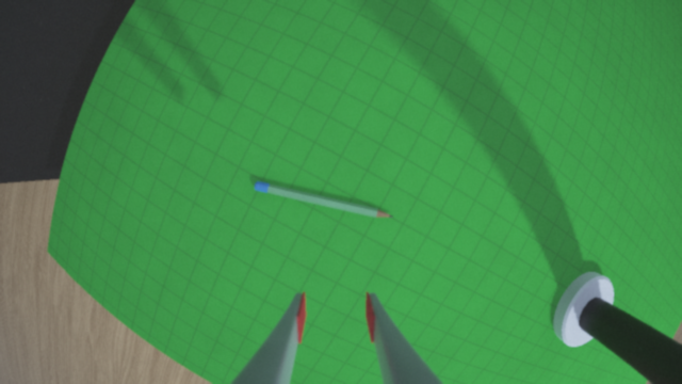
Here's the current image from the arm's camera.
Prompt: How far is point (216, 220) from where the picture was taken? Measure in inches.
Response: 9.8 inches.

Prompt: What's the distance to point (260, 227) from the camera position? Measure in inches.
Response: 9.8 inches.

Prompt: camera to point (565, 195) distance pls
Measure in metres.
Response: 0.246 metres.

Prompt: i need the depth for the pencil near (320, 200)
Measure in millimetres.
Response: 240 millimetres.

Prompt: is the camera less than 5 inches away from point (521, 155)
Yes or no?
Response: No.

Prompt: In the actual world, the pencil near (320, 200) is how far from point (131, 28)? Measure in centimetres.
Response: 27.9 centimetres.

